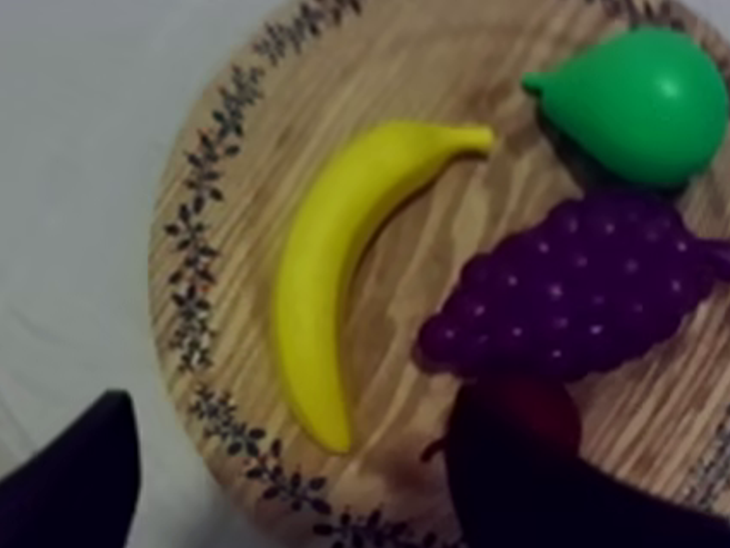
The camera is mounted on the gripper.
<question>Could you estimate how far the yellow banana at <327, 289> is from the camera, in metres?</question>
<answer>0.28 meters</answer>
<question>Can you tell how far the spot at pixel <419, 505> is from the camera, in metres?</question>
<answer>0.28 meters</answer>
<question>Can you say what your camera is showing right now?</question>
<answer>I see a yellow banana, a green pear, a purple bunch of grapes and a dark red fruit, all looking like toys, on a round wooden board.</answer>
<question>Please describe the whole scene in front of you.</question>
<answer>A round wooden board with a dark leafy pattern around its rim sits on a pale surface. On it are a yellow banana, a green pear, a purple bunch of grapes and a dark red fruit that is partly hidden. Two dark gripper fingers reach in from the bottom of the view.</answer>
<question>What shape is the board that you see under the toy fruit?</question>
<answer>The board is round.</answer>
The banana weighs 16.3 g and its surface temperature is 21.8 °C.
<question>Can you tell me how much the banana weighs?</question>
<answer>The banana weighs 16.3 g.</answer>
